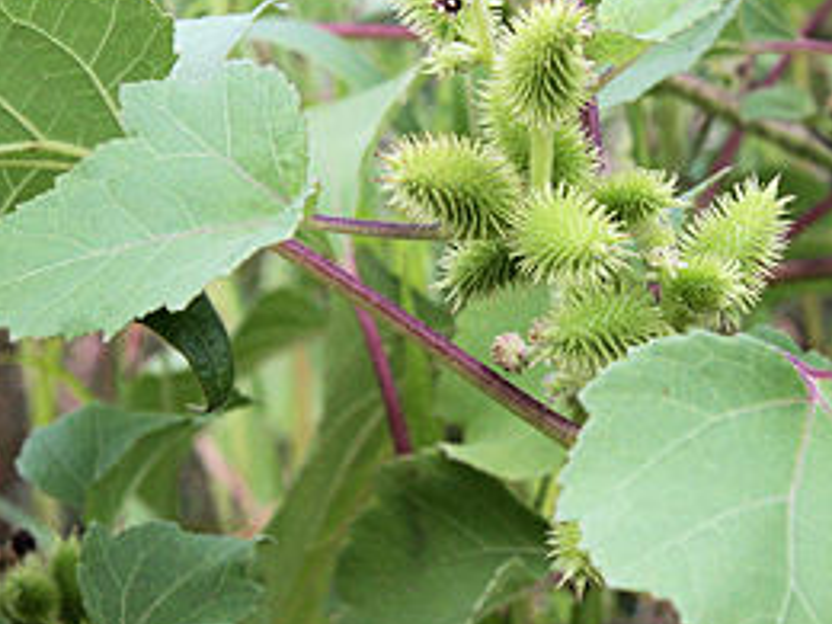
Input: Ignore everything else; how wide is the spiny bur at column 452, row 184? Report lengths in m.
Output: 0.012
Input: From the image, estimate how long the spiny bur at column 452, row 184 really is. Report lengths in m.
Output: 0.019
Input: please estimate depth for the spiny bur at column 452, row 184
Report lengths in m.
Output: 0.368
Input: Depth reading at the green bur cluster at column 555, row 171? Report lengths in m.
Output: 0.374
